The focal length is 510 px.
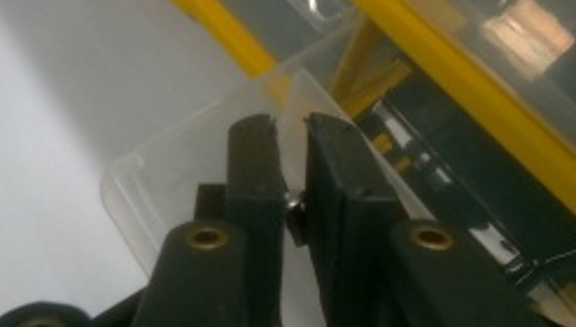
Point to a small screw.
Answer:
(294, 206)

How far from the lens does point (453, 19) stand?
0.524 ft

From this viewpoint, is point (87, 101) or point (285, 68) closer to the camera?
point (285, 68)

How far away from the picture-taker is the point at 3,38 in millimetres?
272

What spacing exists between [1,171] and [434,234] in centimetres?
23.5

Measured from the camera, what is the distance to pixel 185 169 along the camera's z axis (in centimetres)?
15.6

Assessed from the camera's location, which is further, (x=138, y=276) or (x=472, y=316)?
(x=138, y=276)

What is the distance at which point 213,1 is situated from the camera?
27.7 cm

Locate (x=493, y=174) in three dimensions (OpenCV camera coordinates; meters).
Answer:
(0.094, 0.004, 0.245)

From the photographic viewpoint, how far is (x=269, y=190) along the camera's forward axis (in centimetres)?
7.5

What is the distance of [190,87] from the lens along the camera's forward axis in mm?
280

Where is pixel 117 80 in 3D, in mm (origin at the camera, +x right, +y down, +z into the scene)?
(-95, -46, 274)

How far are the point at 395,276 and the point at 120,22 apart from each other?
0.875ft

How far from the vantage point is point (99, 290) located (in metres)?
0.23

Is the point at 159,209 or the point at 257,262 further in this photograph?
the point at 159,209

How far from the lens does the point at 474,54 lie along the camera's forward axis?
0.16m

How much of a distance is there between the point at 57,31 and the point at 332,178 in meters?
0.26
